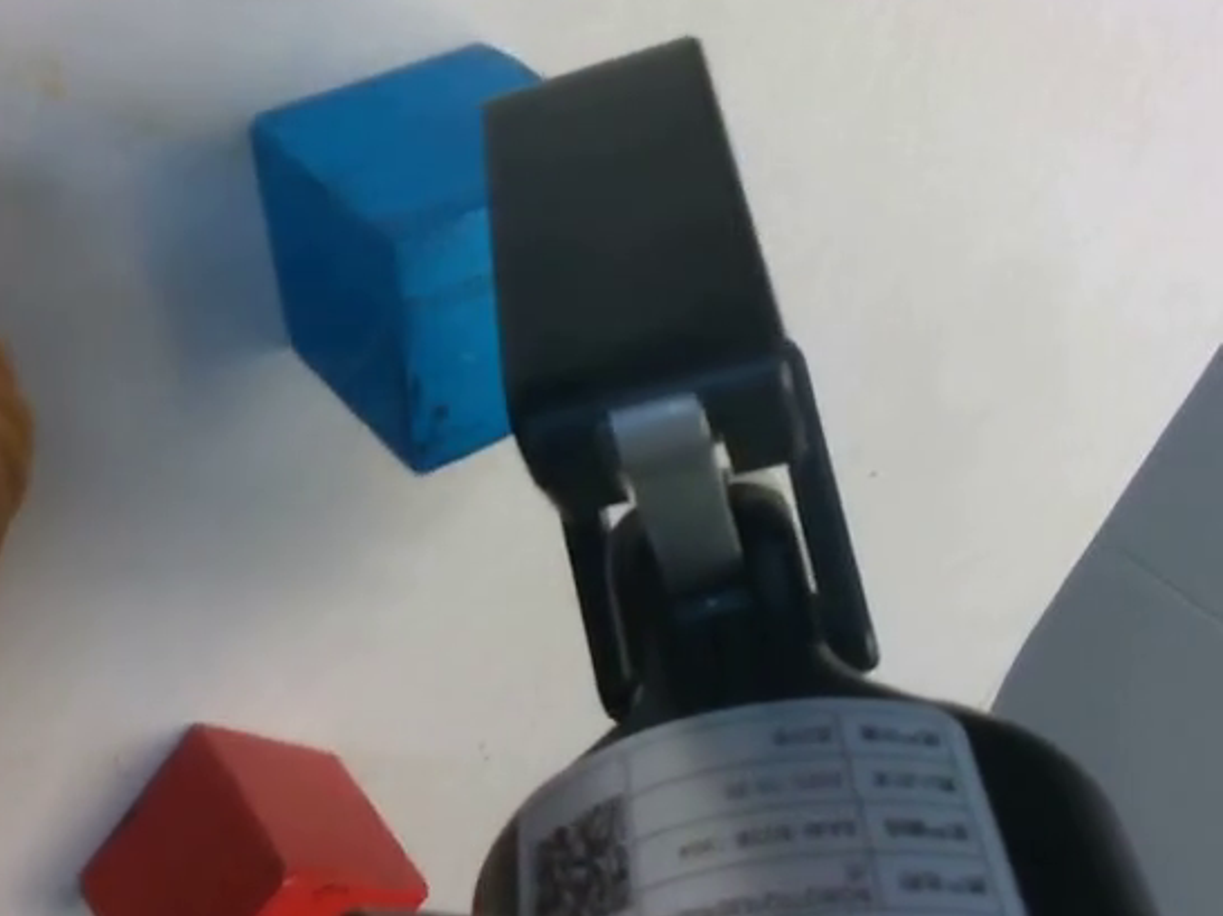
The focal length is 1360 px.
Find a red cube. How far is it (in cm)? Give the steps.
Position in the image: (254, 840)
Endpoints: (90, 860), (375, 810)
Size in pixels = √((375 − 90)² + (860 − 810)²) = 289 px
Real size ≈ 6.7 cm
Distance = focal length × real size / size in pixels = 1360 × 6.7 / 289 = 31.5 cm
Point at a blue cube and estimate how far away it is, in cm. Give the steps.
Position in the image: (368, 166)
Endpoints: (368, 424), (398, 69)
Size in pixels = √((398 − 368)² + (424 − 69)²) = 356 px
Real size ≈ 6.4 cm
Distance = focal length × real size / size in pixels = 1360 × 6.4 / 356 = 24.4 cm
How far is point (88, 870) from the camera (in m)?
0.323
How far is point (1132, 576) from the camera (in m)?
1.206
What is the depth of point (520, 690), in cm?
38.8
